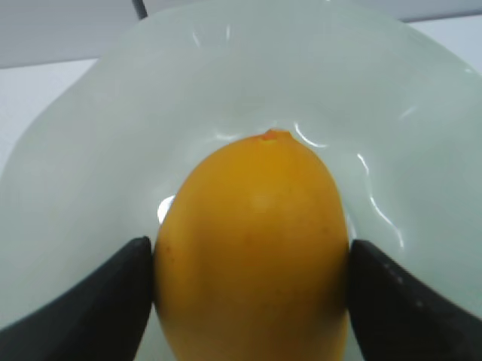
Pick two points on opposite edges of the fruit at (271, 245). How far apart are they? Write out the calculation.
True size ~ 5.8 cm
Edges: (156, 245), (348, 245)
Size in the image = 348 - 156 = 192 px
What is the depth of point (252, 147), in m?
0.108
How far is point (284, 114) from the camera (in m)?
0.182
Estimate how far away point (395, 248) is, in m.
0.181
